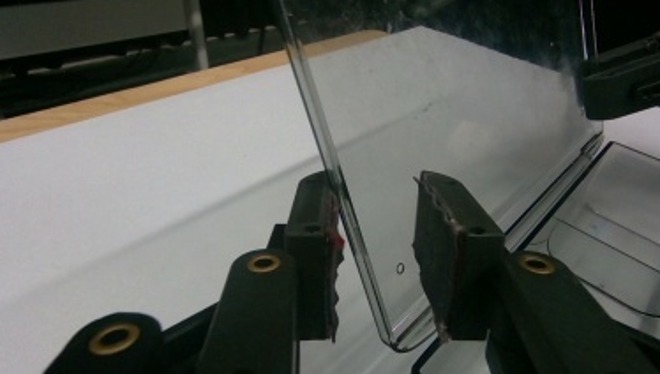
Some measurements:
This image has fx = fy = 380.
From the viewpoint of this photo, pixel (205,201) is 8 inches away.
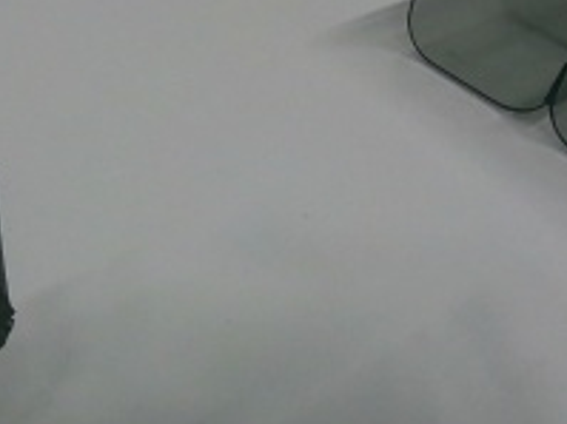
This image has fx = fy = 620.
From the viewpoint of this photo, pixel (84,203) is 6 inches away.
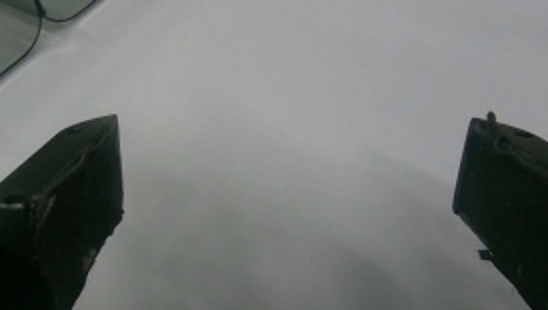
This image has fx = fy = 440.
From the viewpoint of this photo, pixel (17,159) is 5 inches away.
